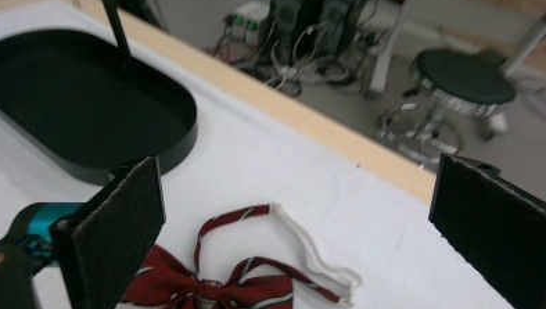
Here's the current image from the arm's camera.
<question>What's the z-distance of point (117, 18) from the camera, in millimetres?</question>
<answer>The depth is 324 mm.</answer>
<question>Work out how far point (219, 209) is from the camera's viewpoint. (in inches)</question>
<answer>It's about 11.3 in away.</answer>
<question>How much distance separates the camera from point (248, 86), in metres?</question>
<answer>0.453 m, roughly.</answer>
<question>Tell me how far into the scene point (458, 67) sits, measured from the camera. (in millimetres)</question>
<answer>Its depth is about 1000 mm.</answer>
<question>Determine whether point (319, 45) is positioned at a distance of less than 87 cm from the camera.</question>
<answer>nope</answer>
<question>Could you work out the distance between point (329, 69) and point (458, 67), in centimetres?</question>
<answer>roughly 75.4 cm</answer>
